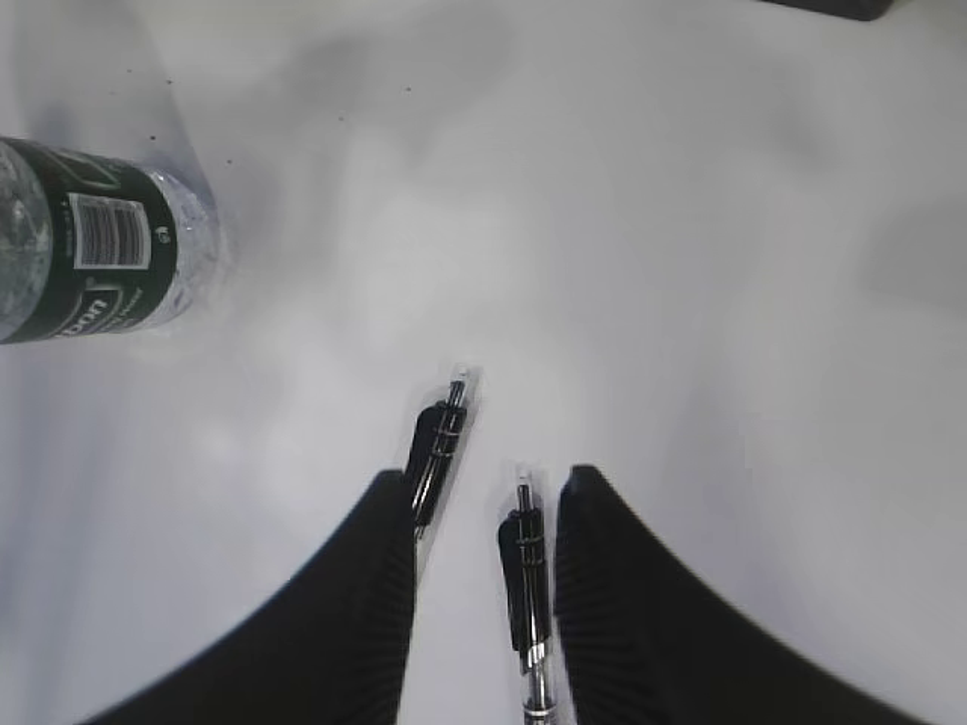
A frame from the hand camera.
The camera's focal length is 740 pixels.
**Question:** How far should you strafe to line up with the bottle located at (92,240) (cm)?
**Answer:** 11 to the left

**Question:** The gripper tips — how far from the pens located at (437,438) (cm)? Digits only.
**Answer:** 13

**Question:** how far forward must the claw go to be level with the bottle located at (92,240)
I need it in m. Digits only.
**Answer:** 0.11

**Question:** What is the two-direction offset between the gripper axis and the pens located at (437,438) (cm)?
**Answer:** 1 to the left, 6 down

